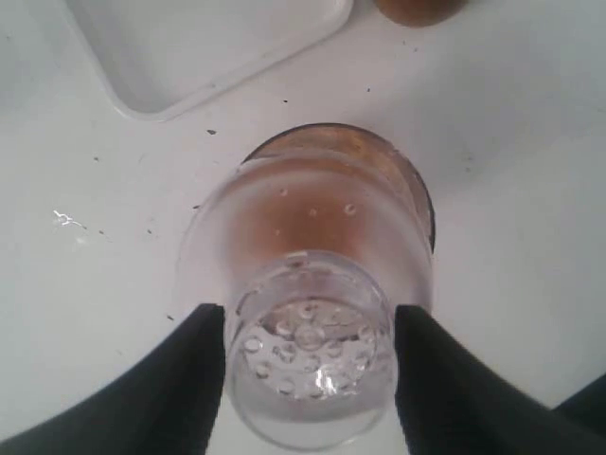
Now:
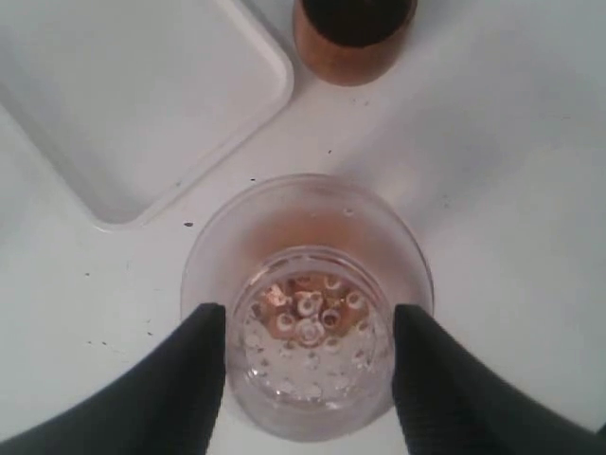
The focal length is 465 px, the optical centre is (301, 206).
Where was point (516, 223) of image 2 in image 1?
[530, 198]
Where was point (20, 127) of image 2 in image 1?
out of view
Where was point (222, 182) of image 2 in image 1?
[255, 95]
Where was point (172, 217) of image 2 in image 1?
[195, 120]
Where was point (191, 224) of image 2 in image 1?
[214, 132]
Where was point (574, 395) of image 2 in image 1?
[542, 369]
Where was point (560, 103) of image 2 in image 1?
[598, 92]
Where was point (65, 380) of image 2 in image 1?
[53, 261]
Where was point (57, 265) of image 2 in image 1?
[66, 143]
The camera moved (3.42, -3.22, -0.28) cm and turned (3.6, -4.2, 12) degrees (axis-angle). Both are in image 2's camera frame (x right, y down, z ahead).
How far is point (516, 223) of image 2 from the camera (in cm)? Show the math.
Match in image 1: (530, 198)
Lens distortion: small
With the camera's turn undone = (530, 198) rotated by (-3.6, 4.2, -12) degrees = (569, 174)
Parallax in x = 569 − 516 = 53 px
Pixels from centre = 569 − 301 = 268 px
Depth = (focal length × move right − pixels from centre × move ahead) ÷ parallax = (465 × 3.42 − 268 × (-0.28)) ÷ 53 = (1590.3 − (-75.04)) ÷ 53 = 1665.34 ÷ 53 = 31.4 cm
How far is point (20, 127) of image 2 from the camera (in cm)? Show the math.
Match in image 1: out of view, so can't triangulate
Depth by eye ≈ 32.3 cm
